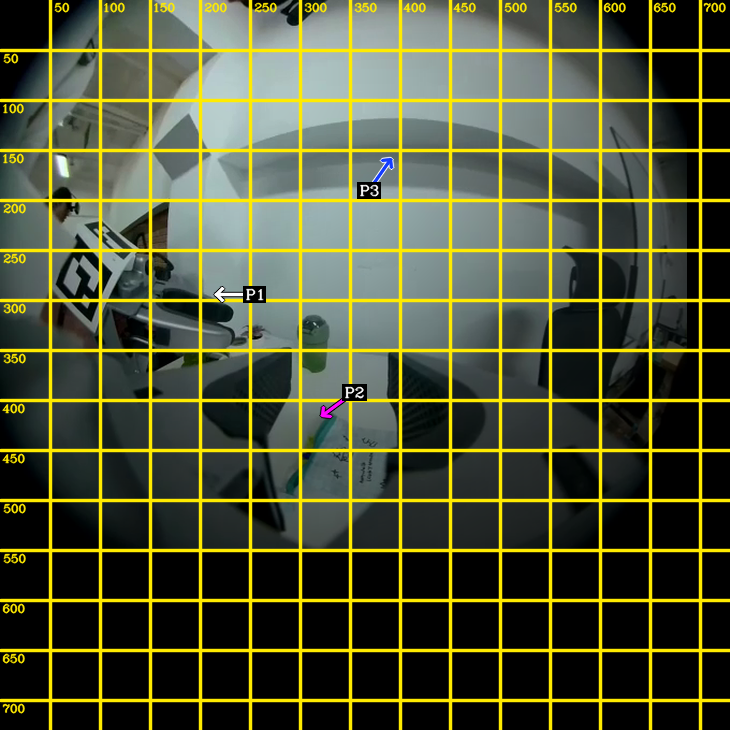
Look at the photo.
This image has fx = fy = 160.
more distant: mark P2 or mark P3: Mark P3.
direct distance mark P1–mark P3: 845 millimeters.
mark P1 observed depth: 563 millimeters.
